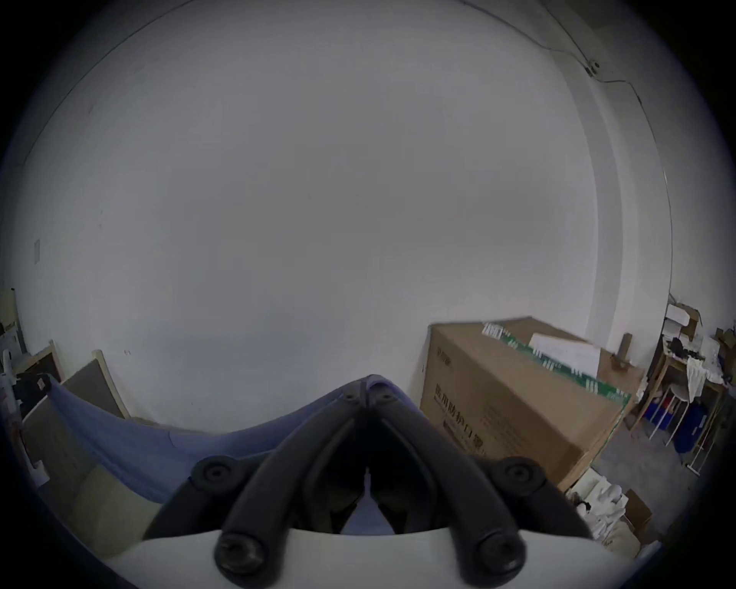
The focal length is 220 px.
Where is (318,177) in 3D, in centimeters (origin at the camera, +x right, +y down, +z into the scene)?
(-14.0, -33.1, 54.8)

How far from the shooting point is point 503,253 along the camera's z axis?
70.8cm

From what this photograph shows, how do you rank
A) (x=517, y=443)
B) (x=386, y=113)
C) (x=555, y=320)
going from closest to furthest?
(x=517, y=443) < (x=386, y=113) < (x=555, y=320)

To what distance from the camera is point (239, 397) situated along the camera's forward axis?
0.645 metres

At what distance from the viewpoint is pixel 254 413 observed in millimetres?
671

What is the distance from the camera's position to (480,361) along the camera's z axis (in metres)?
0.475

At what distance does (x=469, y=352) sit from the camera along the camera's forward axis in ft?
1.730

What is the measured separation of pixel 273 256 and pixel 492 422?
2.317 ft

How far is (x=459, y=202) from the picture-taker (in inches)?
24.99

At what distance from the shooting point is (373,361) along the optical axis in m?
0.706

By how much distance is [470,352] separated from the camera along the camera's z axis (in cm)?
52.3

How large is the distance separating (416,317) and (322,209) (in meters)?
0.442

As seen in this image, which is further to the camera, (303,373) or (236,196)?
(303,373)

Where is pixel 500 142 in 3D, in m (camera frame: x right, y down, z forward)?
(0.519, -0.597, 0.610)

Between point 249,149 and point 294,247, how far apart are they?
343 millimetres

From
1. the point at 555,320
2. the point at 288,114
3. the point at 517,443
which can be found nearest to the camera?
the point at 517,443

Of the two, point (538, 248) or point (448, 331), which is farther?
point (538, 248)

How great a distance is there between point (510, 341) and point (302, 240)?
2.301 ft

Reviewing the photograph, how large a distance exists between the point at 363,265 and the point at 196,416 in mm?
919

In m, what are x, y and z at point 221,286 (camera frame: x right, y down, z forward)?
(-0.440, -0.026, 0.560)

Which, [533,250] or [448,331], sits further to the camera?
[533,250]

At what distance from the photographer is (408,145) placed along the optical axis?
0.568 metres

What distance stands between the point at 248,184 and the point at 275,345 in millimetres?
492
